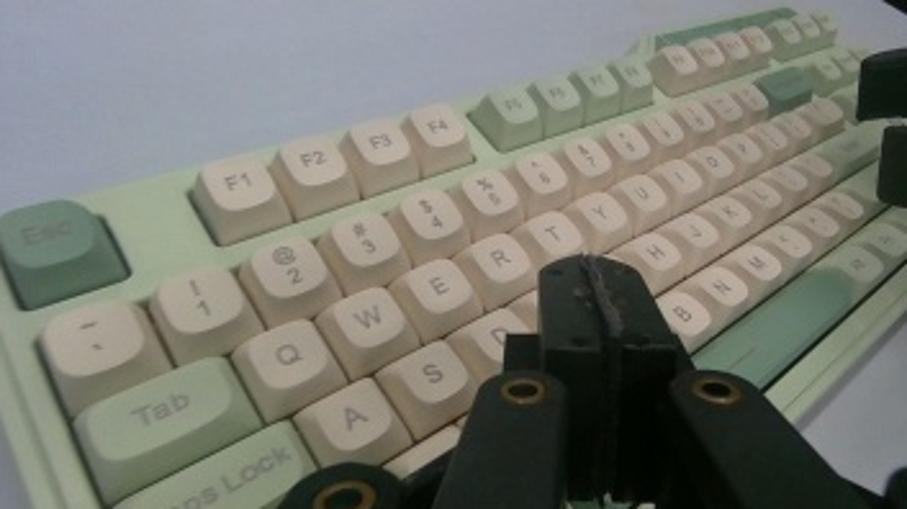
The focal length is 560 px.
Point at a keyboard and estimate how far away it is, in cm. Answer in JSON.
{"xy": [255, 307], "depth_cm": 12.3}
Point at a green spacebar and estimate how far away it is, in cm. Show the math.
Position in the image: (759, 345)
Edges: (761, 306), (801, 353)
Size in the image = √((801 − 761)² + (353 − 306)²) = 62 px
Actual size ≈ 1.7 cm
Distance from the camera = focal length × actual size / size in the image = 560 × 1.7 / 62 = 15.4 cm
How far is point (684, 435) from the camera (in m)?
0.07
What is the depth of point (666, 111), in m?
0.20
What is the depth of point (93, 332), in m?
0.10
